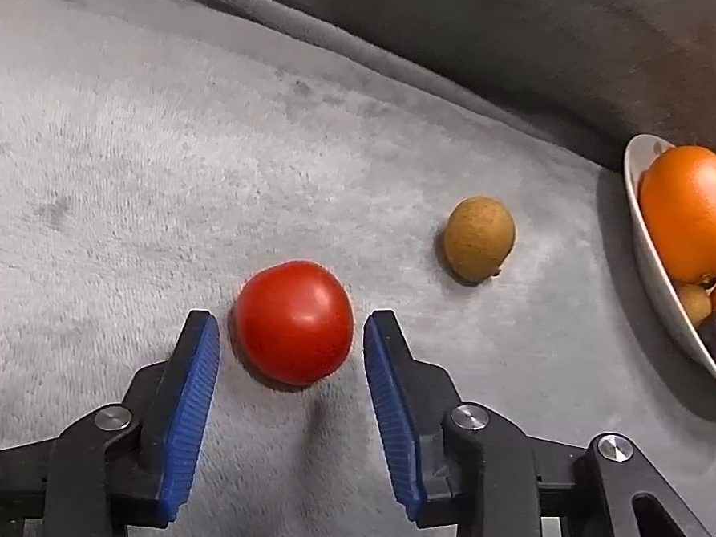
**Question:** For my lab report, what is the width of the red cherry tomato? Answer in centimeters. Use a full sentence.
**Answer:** The true width of the red cherry tomato is 3.0 cm.

